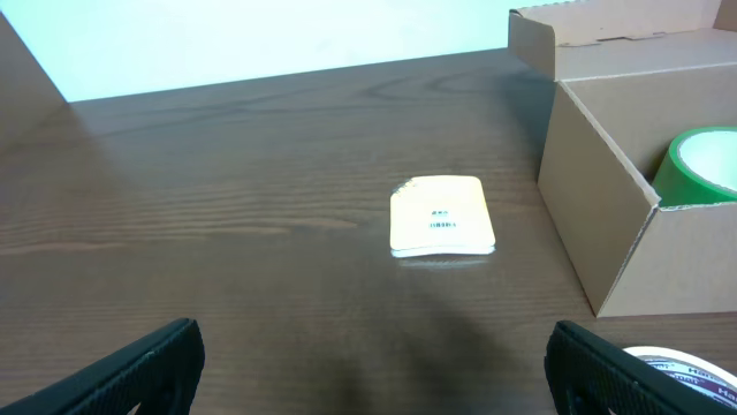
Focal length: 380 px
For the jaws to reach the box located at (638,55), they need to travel 22.1 centimeters to the right, 5.0 centimeters up and 26.0 centimeters forward.
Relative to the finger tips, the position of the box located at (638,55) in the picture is higher.
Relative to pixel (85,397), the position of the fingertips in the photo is higher.
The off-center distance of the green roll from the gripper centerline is 21.6 centimeters to the right.
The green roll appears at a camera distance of 24.6 centimeters.
